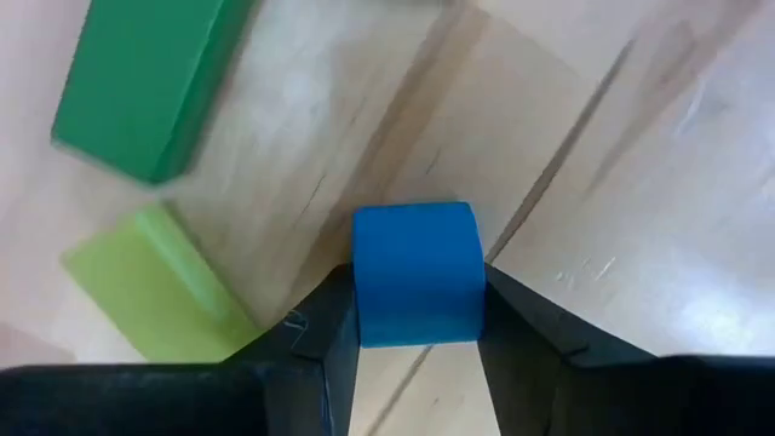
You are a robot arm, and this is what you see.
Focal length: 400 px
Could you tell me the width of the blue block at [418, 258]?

3.0 cm

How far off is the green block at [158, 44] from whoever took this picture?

8.1 cm

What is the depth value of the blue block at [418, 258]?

9.2 cm

